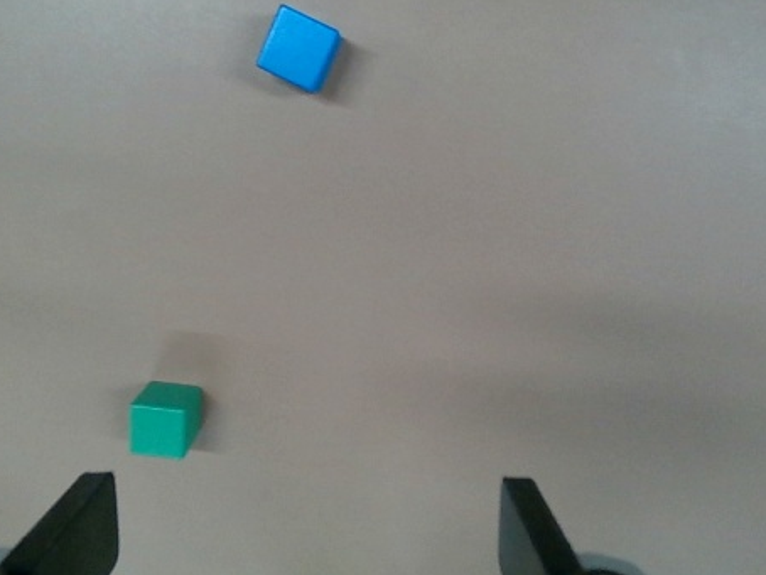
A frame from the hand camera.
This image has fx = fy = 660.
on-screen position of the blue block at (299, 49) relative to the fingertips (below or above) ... Above
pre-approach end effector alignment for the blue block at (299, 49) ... Left by 31 mm / up by 176 mm
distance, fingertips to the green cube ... 442 mm
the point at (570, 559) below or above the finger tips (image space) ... Below
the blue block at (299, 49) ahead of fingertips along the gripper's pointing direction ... 351 mm
